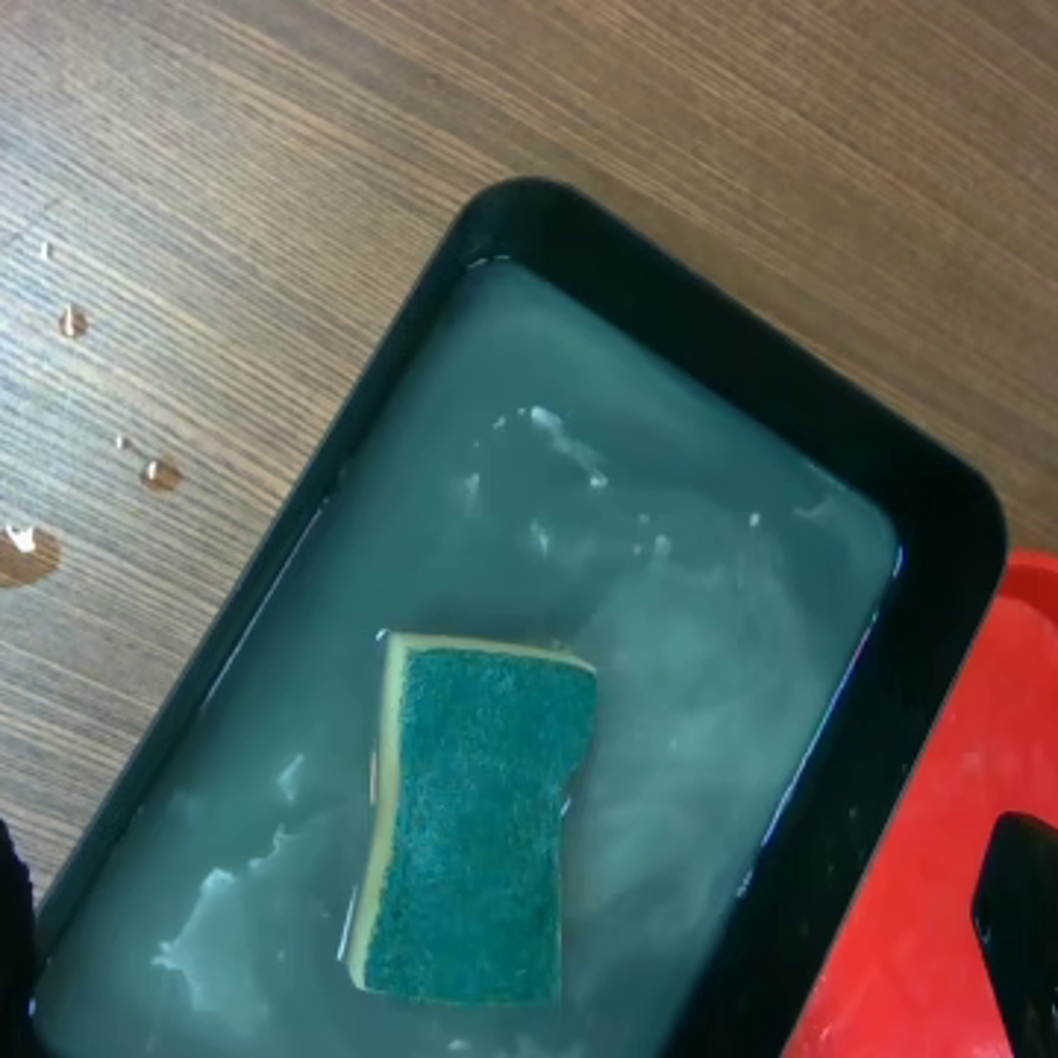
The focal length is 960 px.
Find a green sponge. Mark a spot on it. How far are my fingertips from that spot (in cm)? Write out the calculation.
Where the fingertips would meet: pixel (493, 868), depth ≈ 9.5 cm
Green sponge: pixel (486, 718), depth ≈ 24.9 cm
Forward = object depth - fingertip depth = 24.9 - 9.5 = 15.4 cm
Right of the fingertips ≈ -0.3 cm
Down from the fingertips ≈ 1.5 cm
Distance = √(forward² + right² + down²) = √(15.4² + (-0.3)² + 1.5²) = 15.5 cm
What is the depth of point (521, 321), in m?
0.288
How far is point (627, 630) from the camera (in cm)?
29.0
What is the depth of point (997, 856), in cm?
9.2
